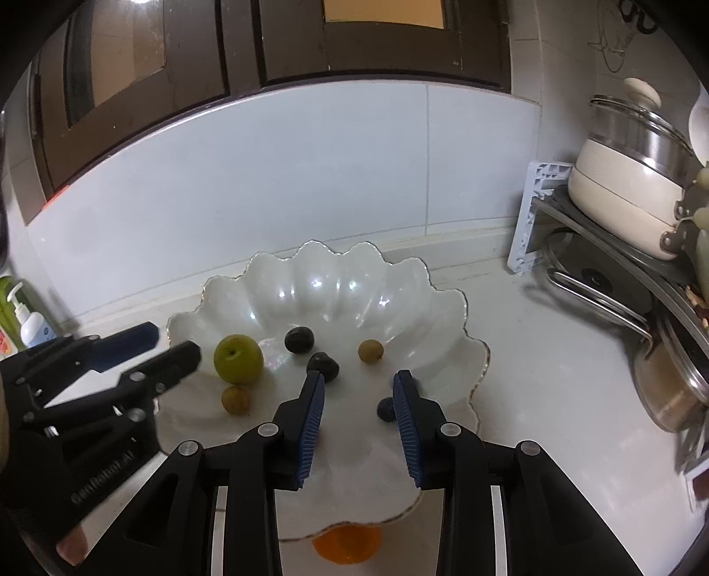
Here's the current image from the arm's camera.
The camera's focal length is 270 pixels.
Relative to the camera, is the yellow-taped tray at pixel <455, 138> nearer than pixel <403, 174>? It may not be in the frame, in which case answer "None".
None
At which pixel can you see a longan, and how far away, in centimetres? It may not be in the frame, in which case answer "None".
<236, 400>, 21cm
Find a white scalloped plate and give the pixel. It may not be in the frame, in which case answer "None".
<333, 275>
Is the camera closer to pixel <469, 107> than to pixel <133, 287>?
yes
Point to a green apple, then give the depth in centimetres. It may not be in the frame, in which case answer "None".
<238, 359>, 22cm
